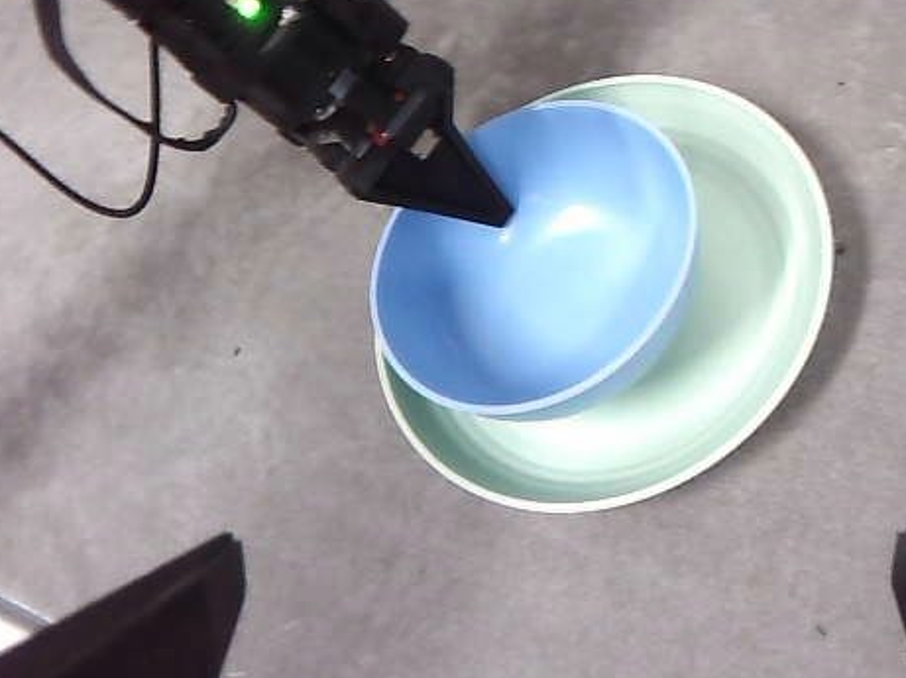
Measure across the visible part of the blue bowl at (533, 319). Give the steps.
Actual span ≈ 13.4 cm
Edges: (421, 393), (667, 141)
Span in the image = sqrt((667 - 421)^2 + (393 - 141)^2) = 352 px
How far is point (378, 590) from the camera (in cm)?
37.5
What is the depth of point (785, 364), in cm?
32.6
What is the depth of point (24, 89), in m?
0.626
